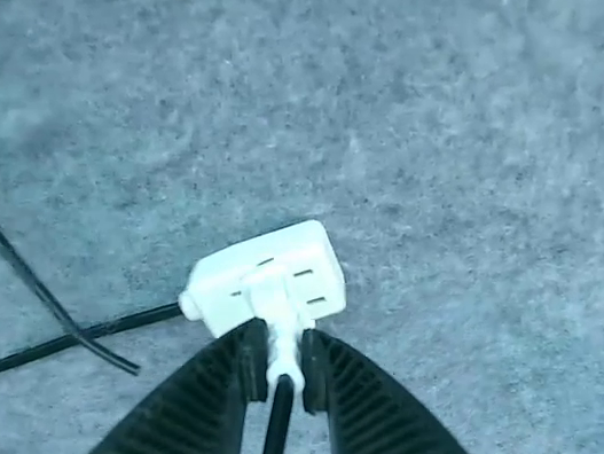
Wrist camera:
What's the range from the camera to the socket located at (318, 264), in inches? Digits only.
6.5
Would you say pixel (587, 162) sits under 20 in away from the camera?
Yes.
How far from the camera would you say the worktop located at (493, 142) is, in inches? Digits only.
6.9
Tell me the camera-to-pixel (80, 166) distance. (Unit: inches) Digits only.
7.1
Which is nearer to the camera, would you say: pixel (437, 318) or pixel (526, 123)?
pixel (526, 123)
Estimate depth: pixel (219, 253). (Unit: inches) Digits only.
7.2
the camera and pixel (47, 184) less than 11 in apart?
Yes.
